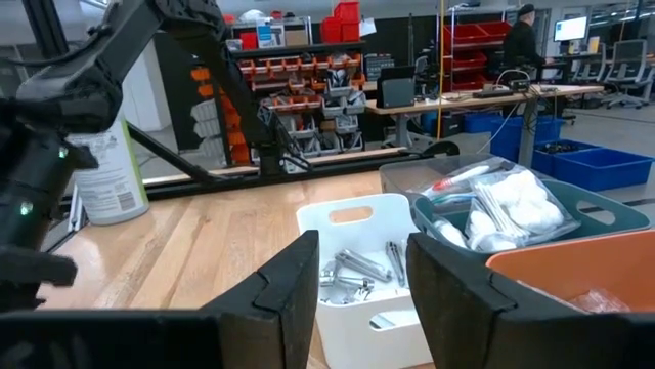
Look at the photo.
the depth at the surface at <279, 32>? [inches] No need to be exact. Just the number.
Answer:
101
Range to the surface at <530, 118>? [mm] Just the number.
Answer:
3055
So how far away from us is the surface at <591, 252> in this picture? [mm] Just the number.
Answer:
292
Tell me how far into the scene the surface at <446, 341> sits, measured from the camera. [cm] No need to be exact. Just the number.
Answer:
8
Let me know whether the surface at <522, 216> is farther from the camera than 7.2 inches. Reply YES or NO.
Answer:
YES
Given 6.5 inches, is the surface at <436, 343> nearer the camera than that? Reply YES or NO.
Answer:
YES
